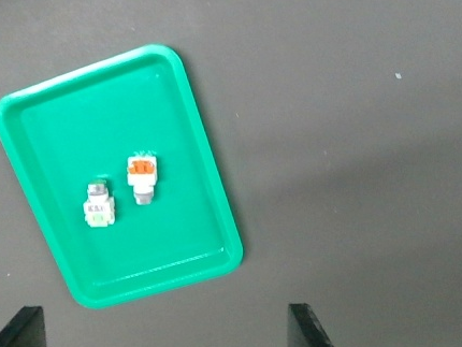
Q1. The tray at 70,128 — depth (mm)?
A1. About 575 millimeters

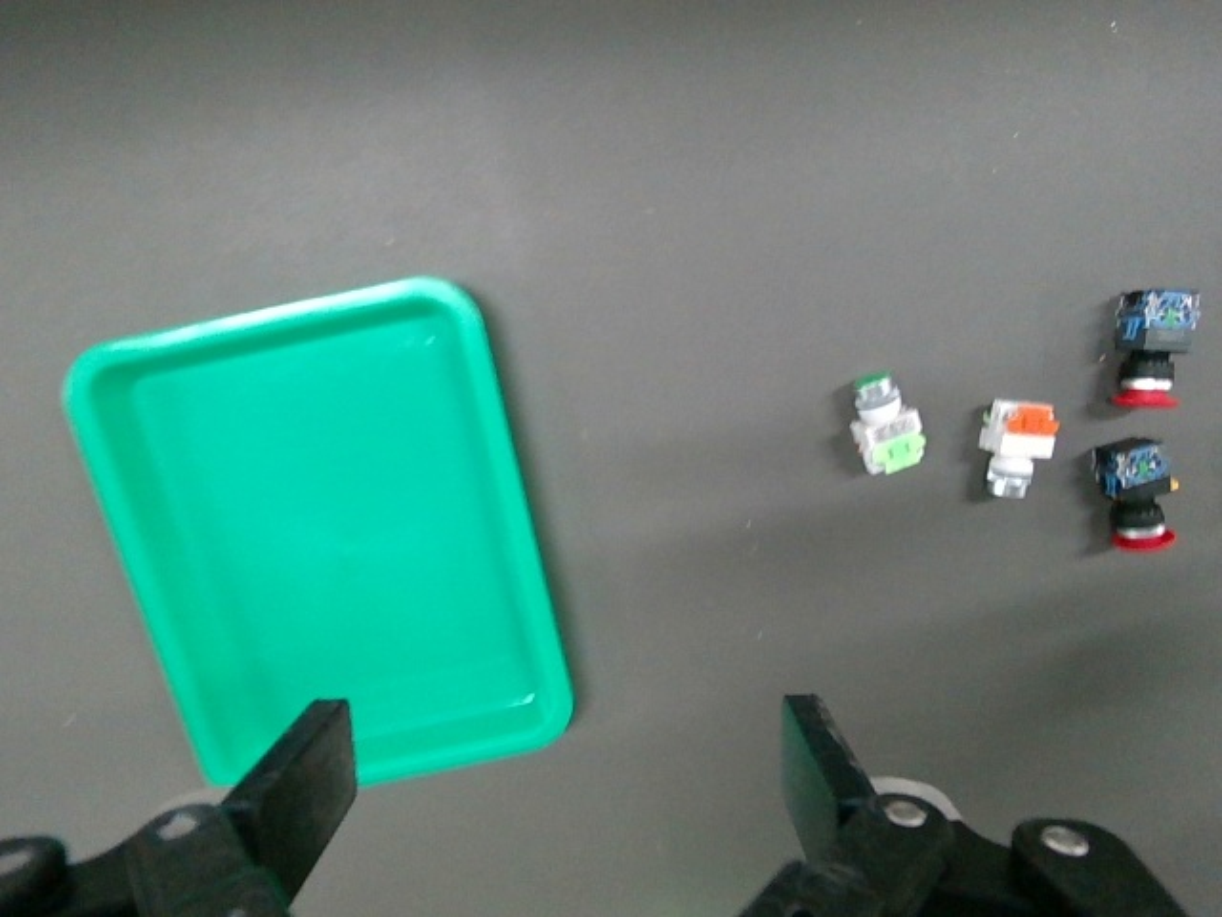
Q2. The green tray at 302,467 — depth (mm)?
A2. About 498 millimeters

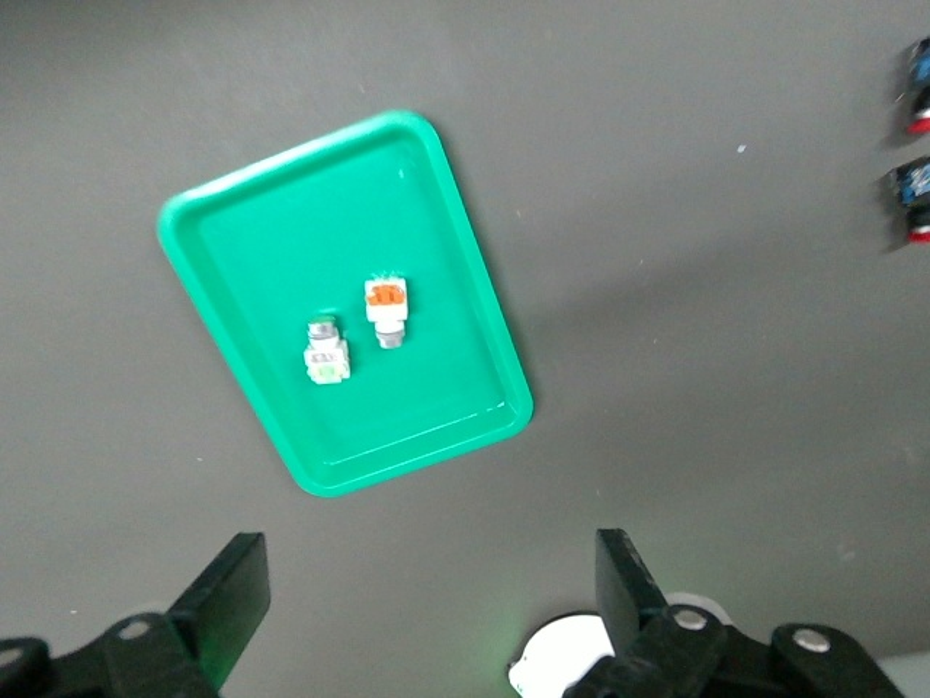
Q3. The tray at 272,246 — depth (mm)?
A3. About 529 millimeters

